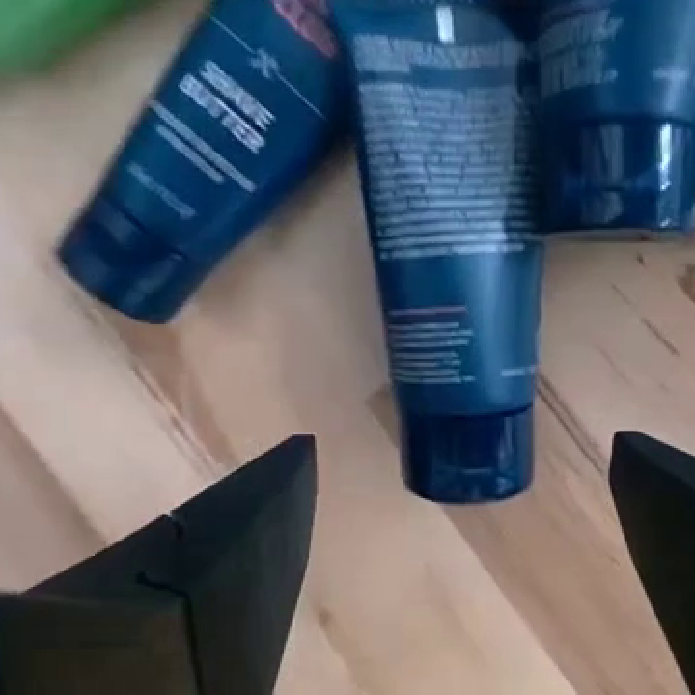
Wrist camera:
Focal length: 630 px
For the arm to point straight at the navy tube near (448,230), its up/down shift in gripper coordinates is 0.04 metres up.
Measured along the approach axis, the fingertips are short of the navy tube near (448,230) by 0.02 metres.
